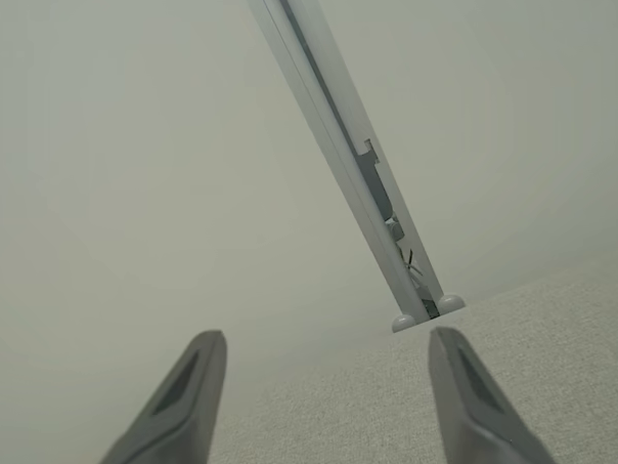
### Need the farther of pixel (270, 390) and pixel (13, 200) from the camera. Use a full sentence.
As for pixel (270, 390) and pixel (13, 200), the farther away is pixel (13, 200).

### dist pixel (13, 200) to pixel (158, 53)? I need it in inches. Roughly is fine. Use a full sentence.
A string stretched from pixel (13, 200) to pixel (158, 53) would measure 12 inches.

### I'd like the distance from the camera to pixel (393, 174). I need it in inches. Roughly is fine. Tell me briefly.
Judging by eye, pixel (393, 174) is 28 inches from the camera.

### distance camera pixel (250, 227)
I need it in inches. Roughly is fine. Tell me briefly.
Measured from the camera, pixel (250, 227) is 29 inches away.

### Give the depth of pixel (374, 223) relative to the camera. I need it in inches. Roughly is fine. Use a full sentence.
The distance from the camera to pixel (374, 223) comes out to 29 inches.

